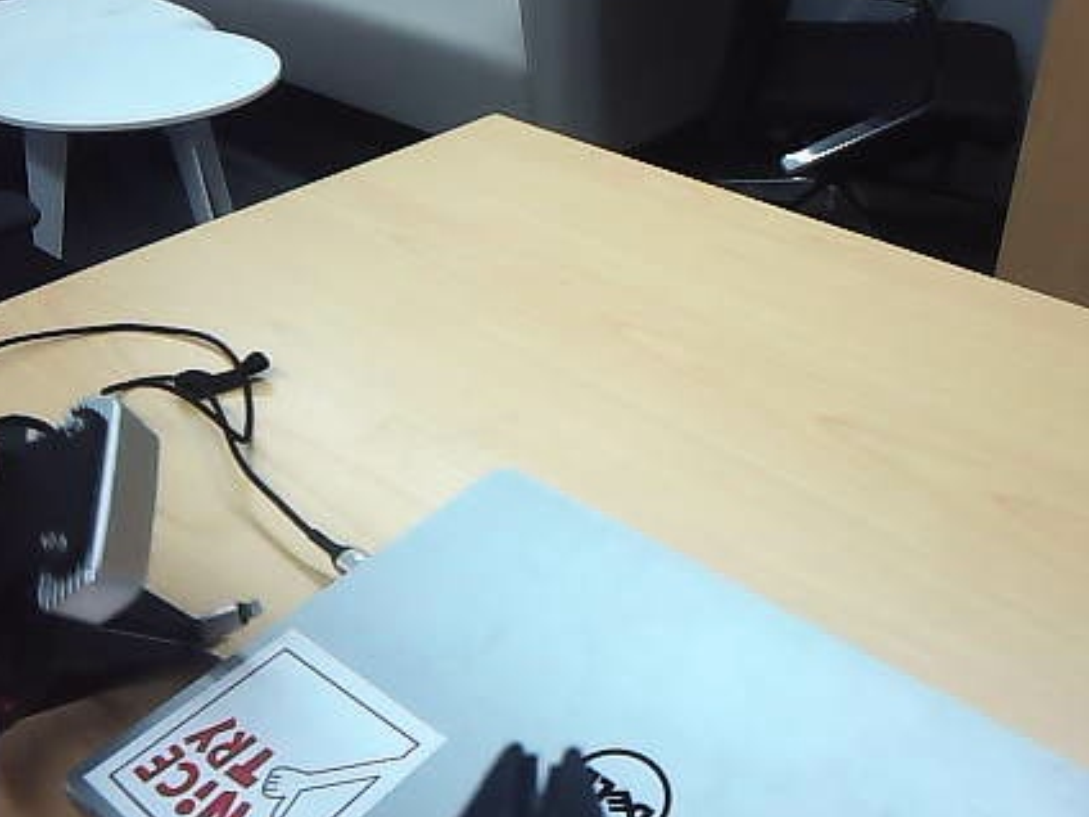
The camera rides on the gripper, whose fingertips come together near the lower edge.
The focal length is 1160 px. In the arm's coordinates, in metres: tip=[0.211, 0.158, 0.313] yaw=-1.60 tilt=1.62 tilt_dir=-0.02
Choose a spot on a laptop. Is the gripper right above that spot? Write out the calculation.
Laptop: at (810, 808)
Where the gripper would land: below the picture
Error right in the picture ≈ 0.073 m
Error up in the picture ≈ 0.219 m
Picture right, in the arm's axes = (cos(yaw), sin(yaw)) = (cos(-1.60), sin(-1.60)) = (-0.029, -1.000)
Picture up, in the arm's axes = (-sin(yaw), cos(yaw)) = (1.000, -0.029)
Move = error right · picture right + error up · picture up = 0.073 · (-0.029, -1.000) + 0.219 · (1.000, -0.029) = (0.217, -0.079) m
New position = tip + move = (0.211, 0.158) + (0.217, -0.079) = (0.428, 0.079) m
Length of the move = √(0.217² + (-0.079)²) = 0.231 m
Lined up (within 0.02 m)? 0.231 ≥ 0.02, so no
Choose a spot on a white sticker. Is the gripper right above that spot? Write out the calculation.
White sticker: at (268, 764)
Where the gripper would land: below the picture
Error right in the picture ≈ -0.121 m
Error up in the picture ≈ 0.229 m
Picture right, in the arm's axes = (cos(yaw), sin(yaw)) = (cos(-1.60), sin(-1.60)) = (-0.029, -1.000)
Picture up, in the arm's axes = (-sin(yaw), cos(yaw)) = (1.000, -0.029)
Move = error right · picture right + error up · picture up = -0.121 · (-0.029, -1.000) + 0.229 · (1.000, -0.029) = (0.233, 0.114) m
New position = tip + move = (0.211, 0.158) + (0.233, 0.114) = (0.444, 0.272) m
Length of the move = √(0.233² + 0.114²) = 0.259 m
Lined up (within 0.02 m)? 0.259 ≥ 0.02, so no
